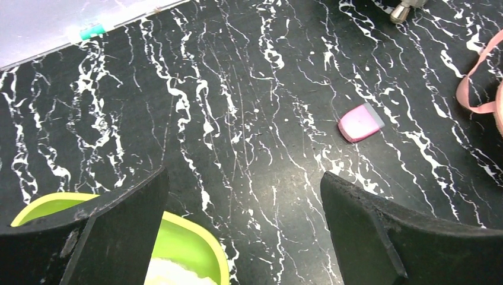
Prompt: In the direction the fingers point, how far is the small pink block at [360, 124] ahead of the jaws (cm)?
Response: Around 17.2 cm forward.

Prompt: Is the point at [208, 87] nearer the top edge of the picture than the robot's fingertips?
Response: Yes.

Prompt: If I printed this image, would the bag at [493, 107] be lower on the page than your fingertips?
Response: No.

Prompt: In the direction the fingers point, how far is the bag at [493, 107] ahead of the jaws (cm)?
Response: Around 17.4 cm forward.

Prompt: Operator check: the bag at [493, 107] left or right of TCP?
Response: The answer is right.

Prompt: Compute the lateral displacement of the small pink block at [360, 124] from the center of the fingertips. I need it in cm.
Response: Probably 16.0 cm to the right.

